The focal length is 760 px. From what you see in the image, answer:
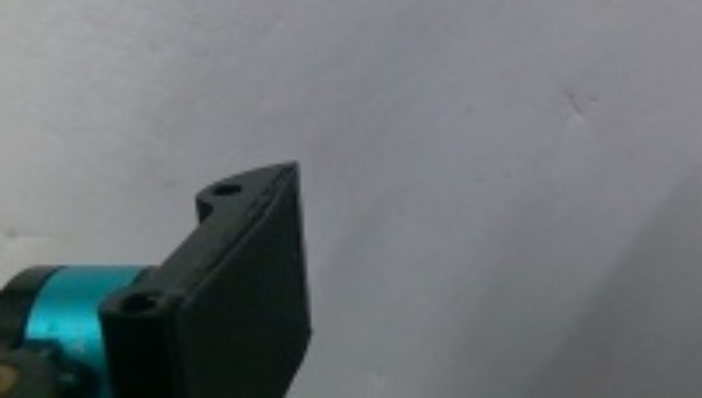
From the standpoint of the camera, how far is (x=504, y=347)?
0.438 feet

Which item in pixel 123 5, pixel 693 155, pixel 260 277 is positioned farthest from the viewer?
pixel 123 5

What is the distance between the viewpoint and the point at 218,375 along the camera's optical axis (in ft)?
0.255

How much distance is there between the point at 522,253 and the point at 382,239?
0.082ft

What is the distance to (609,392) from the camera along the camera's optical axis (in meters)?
0.130

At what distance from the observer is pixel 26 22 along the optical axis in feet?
0.484

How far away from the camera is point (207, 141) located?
142 millimetres

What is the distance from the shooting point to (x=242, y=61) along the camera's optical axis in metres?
0.138

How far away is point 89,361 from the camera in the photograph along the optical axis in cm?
8.2

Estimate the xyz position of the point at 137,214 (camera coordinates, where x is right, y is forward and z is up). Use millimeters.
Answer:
(-38, 148, -3)

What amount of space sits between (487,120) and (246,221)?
0.180 feet

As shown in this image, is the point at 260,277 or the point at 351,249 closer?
the point at 260,277

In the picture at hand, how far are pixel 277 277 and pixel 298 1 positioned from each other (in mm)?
57

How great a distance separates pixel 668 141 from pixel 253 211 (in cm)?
7.1

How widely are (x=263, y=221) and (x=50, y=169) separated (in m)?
0.075

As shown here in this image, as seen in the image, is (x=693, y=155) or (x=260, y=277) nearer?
(x=260, y=277)

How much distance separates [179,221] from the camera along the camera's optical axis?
14.7cm

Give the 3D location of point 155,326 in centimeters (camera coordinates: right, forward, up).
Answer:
(-1.7, 7.0, -1.1)

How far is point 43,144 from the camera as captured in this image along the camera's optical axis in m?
0.151

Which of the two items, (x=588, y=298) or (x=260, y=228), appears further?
(x=588, y=298)

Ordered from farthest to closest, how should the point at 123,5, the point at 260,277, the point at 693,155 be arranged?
the point at 123,5
the point at 693,155
the point at 260,277

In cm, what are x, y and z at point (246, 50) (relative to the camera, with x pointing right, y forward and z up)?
(-1.8, 13.7, 2.6)
